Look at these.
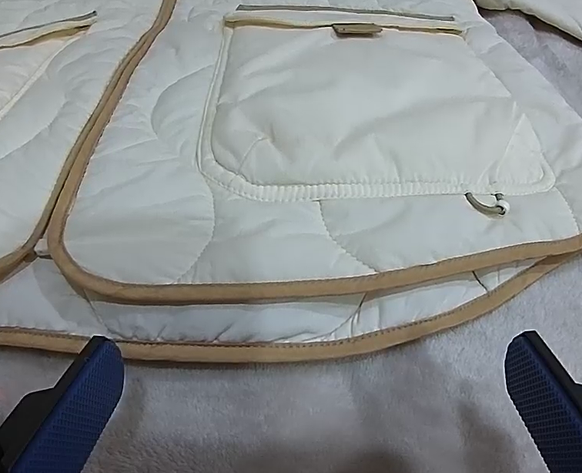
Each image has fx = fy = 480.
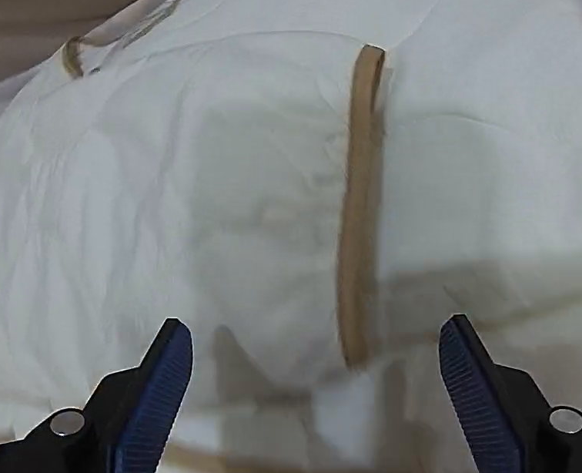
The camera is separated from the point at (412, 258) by 5.6 inches.
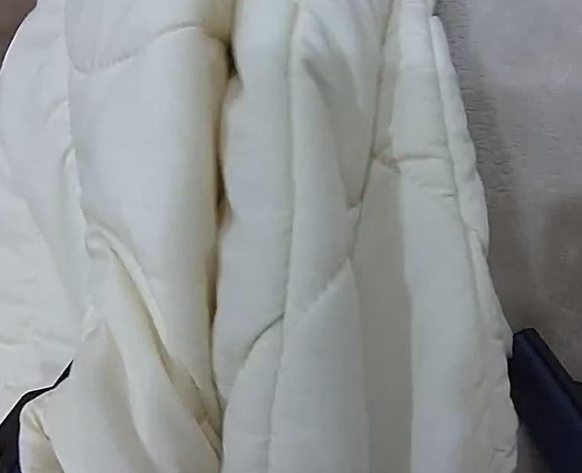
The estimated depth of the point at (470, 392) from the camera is 3.2 inches.
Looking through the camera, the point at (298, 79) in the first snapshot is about 8.2 inches away.
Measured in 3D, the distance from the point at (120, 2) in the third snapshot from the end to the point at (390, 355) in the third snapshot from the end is 12.3 inches.
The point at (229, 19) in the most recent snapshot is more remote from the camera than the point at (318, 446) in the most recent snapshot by 1.0 inches.
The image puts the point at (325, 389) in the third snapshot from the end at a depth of 5.6 inches.
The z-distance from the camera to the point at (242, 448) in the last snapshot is 3.1 inches.
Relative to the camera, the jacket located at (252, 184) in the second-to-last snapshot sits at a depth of 6.7 inches.
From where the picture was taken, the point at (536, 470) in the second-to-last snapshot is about 2.5 inches away.
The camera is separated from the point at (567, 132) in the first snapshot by 7.9 inches.
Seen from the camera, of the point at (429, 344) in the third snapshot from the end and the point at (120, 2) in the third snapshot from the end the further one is the point at (120, 2) in the third snapshot from the end.
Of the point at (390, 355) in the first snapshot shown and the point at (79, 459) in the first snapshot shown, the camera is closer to the point at (79, 459) in the first snapshot shown.
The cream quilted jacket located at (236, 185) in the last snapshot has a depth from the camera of 3.5 inches.
